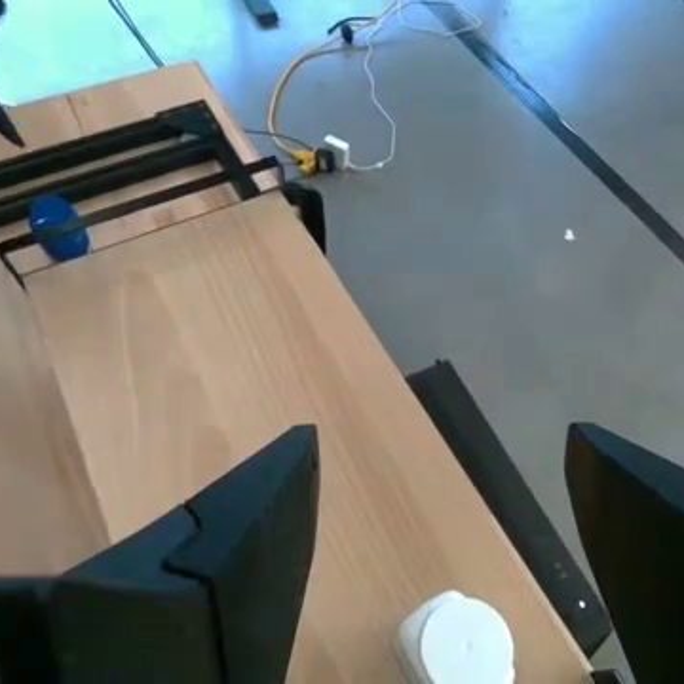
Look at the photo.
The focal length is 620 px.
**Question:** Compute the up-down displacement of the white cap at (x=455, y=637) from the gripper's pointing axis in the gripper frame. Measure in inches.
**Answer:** 5.7 down

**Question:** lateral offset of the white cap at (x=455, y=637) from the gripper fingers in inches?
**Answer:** 0.5 to the right

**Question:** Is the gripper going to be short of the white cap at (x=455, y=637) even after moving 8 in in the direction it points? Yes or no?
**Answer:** No

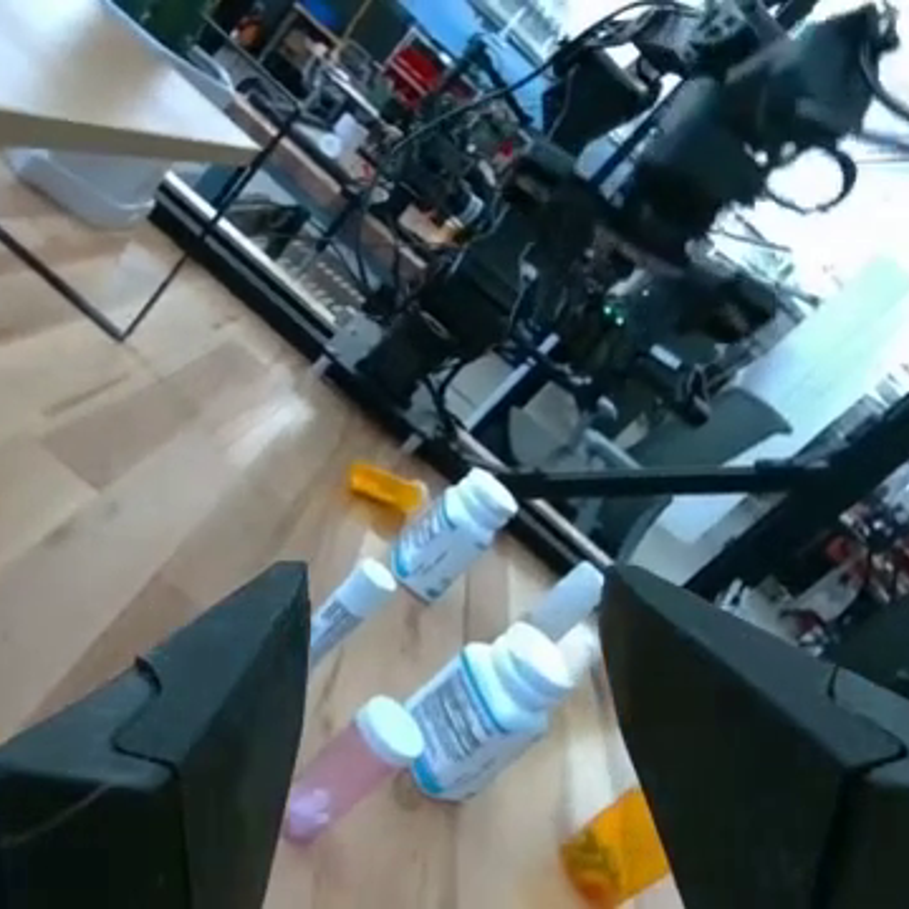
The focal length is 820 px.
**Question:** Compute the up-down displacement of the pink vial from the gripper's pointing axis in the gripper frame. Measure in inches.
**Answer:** 5.4 down

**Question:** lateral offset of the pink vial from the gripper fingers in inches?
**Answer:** 0.7 to the left

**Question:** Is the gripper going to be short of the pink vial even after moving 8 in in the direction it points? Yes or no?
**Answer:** No

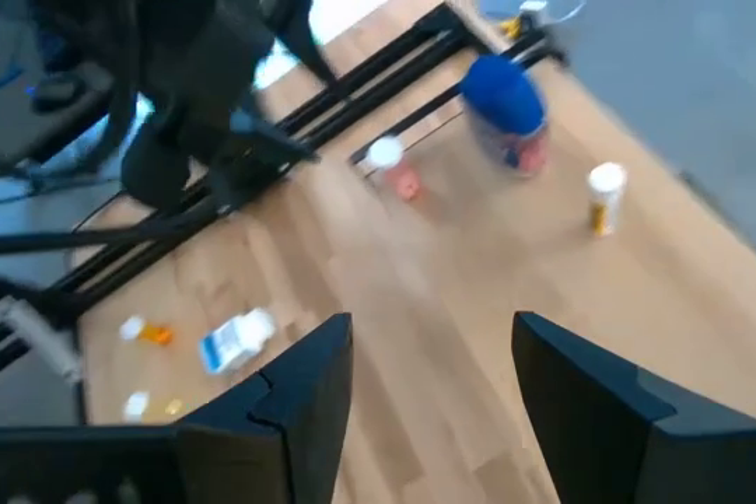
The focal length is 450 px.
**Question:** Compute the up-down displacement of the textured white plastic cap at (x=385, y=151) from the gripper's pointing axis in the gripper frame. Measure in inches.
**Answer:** 0.2 up

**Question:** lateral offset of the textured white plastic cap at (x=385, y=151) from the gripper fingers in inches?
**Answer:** 0.8 to the left

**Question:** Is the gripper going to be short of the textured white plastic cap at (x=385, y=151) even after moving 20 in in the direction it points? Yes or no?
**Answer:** No

